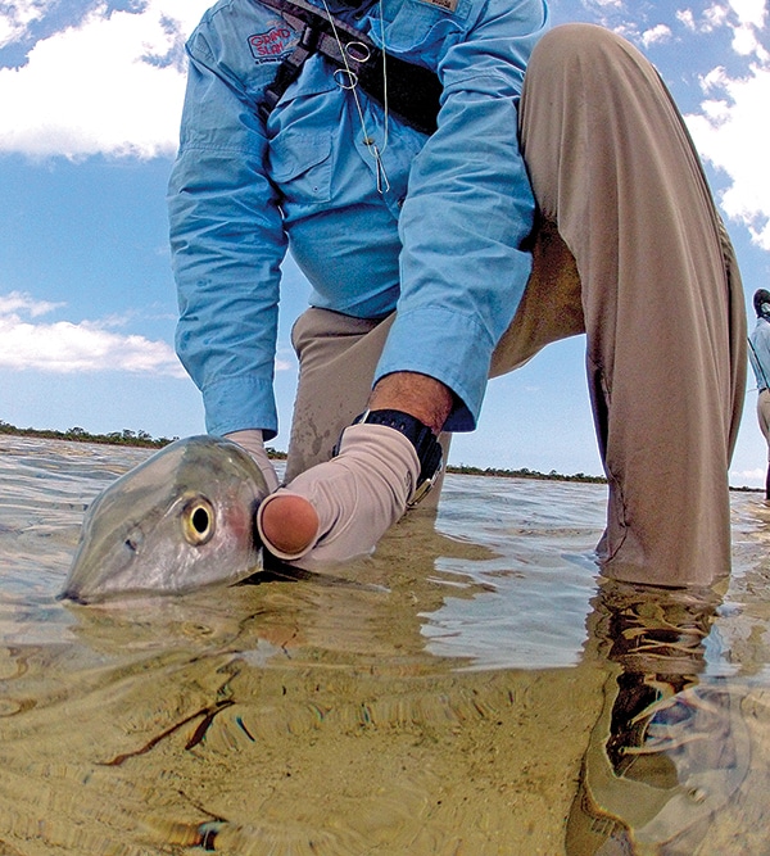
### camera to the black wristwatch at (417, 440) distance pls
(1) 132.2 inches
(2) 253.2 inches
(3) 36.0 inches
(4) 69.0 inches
3

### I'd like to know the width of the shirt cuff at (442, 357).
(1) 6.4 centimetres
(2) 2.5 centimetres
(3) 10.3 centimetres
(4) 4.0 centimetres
3

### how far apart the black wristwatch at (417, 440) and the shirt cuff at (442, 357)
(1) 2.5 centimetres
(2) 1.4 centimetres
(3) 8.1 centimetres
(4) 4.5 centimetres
3

